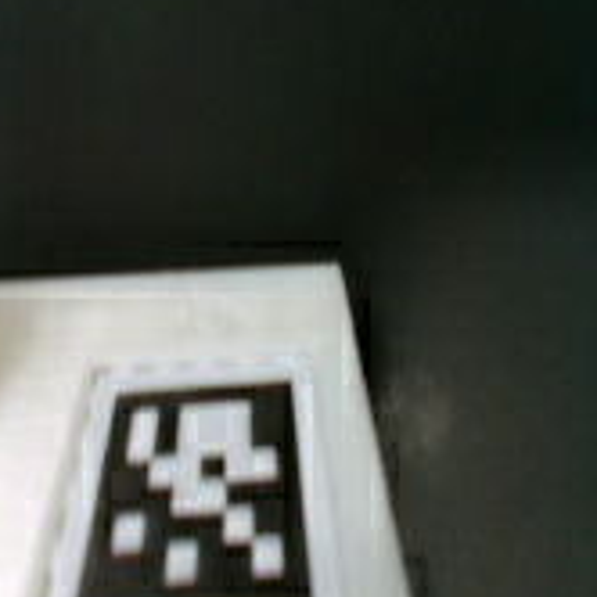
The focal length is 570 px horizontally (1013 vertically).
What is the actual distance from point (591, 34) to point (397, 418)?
0.134 ft

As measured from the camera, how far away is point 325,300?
0.262ft

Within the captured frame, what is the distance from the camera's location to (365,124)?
80 millimetres

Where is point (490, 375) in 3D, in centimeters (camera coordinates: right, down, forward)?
(3.0, 0.7, 9.1)

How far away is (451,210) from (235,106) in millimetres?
32

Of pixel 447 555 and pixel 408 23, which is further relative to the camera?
pixel 447 555

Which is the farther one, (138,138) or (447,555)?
(447,555)

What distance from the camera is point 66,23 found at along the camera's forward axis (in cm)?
7.4

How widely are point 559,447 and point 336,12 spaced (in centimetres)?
5.4

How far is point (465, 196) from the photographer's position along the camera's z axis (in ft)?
0.274

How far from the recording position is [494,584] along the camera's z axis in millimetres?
100

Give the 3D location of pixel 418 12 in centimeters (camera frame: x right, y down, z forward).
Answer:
(1.6, -2.1, 7.7)

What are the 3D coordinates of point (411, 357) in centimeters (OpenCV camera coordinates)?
(1.7, 0.5, 8.9)

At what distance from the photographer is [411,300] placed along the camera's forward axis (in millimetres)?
87

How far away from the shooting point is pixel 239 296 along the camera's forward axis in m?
0.080

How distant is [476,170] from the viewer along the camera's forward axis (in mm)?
83

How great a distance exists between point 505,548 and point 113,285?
2.70 inches

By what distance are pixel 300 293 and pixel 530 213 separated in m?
0.034

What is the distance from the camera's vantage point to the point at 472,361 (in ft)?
0.295
